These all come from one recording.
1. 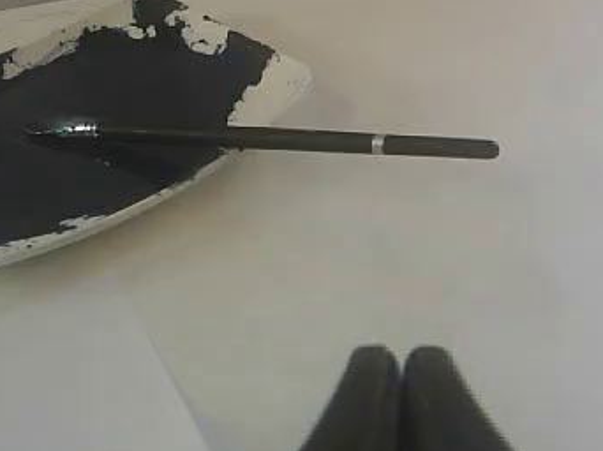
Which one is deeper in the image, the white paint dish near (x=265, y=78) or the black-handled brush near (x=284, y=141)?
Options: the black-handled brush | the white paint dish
the white paint dish

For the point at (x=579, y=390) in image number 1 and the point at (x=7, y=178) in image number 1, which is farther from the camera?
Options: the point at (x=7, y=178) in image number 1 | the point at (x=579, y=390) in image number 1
the point at (x=7, y=178) in image number 1

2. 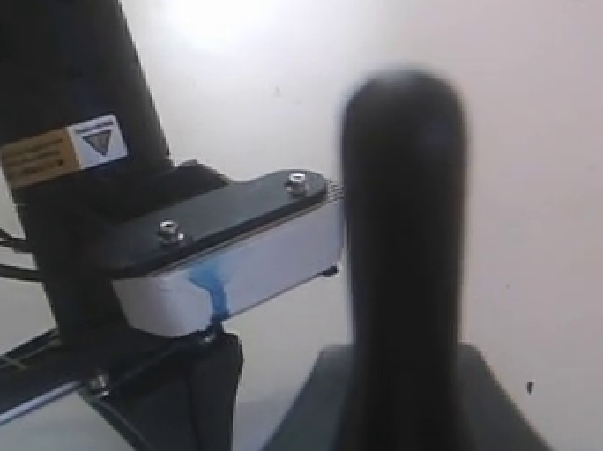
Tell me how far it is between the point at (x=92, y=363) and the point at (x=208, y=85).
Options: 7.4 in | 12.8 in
12.8 in

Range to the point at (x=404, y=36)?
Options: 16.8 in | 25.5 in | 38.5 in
25.5 in

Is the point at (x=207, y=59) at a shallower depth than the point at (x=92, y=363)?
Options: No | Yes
No

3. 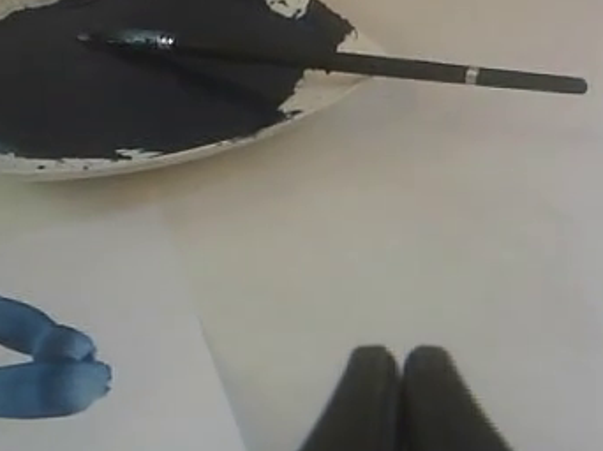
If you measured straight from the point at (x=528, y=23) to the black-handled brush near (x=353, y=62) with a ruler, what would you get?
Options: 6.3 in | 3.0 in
6.3 in

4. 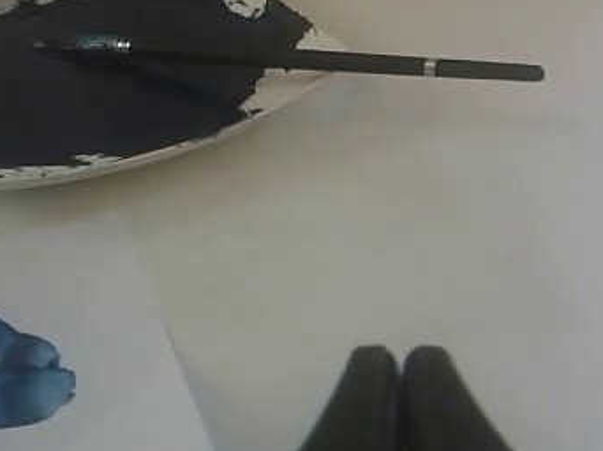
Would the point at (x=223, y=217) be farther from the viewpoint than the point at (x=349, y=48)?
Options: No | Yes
No

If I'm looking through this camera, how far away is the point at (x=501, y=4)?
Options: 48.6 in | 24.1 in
24.1 in

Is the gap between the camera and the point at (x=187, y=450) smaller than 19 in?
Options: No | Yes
Yes

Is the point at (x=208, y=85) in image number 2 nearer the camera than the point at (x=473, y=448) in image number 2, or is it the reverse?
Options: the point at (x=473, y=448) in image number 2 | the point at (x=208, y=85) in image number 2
the point at (x=473, y=448) in image number 2

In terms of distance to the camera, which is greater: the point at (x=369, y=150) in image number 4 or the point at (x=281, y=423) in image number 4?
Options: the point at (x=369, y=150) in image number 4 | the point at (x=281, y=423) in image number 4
the point at (x=369, y=150) in image number 4

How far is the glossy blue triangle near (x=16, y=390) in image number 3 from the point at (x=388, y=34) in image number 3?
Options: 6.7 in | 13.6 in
13.6 in

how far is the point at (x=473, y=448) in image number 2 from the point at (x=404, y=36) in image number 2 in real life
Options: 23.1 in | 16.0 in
23.1 in

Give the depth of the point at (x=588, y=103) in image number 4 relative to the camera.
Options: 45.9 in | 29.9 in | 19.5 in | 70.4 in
19.5 in

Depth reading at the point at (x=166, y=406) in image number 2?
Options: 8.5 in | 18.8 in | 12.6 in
12.6 in

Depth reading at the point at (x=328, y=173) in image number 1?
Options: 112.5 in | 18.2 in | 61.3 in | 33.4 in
18.2 in

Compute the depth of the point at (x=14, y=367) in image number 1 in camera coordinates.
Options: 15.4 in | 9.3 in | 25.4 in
15.4 in

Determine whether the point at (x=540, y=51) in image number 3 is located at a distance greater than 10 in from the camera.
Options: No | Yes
Yes

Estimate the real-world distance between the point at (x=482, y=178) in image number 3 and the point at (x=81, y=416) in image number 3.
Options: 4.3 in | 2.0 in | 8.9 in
8.9 in

